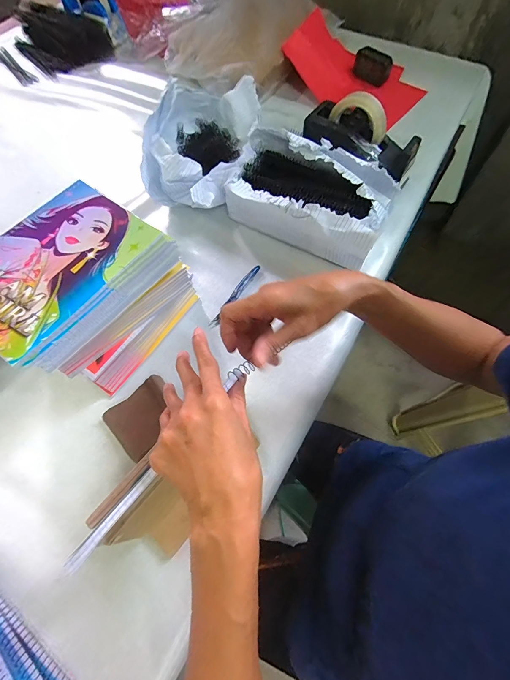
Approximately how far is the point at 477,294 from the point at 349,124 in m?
1.336

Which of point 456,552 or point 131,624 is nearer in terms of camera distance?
point 456,552

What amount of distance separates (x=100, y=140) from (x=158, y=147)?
0.964 feet

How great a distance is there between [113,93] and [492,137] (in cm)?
108.3

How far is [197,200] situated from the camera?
52.9 cm

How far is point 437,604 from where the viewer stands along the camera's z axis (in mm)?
215

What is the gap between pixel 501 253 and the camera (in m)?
1.284

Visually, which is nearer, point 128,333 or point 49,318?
point 49,318

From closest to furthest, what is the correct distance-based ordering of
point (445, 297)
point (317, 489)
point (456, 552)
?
point (456, 552), point (317, 489), point (445, 297)

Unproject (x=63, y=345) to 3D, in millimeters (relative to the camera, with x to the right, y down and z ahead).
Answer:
(-200, 6, 326)

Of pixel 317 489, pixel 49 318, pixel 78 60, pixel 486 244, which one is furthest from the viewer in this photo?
pixel 486 244

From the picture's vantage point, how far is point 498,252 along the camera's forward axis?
128.3cm

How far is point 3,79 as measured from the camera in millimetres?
822

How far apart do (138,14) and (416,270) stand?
1.402 meters

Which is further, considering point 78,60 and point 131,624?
point 78,60

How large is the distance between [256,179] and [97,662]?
65.8cm

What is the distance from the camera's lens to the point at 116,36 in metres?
0.875

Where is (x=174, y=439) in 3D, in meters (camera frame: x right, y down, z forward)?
(-0.059, 0.072, 0.227)

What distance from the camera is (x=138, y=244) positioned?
0.341 m

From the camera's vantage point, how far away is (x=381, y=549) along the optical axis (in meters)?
0.299

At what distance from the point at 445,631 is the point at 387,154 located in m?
0.630

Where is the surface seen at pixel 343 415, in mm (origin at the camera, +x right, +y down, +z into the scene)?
(366, 312, 1289)

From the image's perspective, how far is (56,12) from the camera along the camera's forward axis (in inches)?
34.19
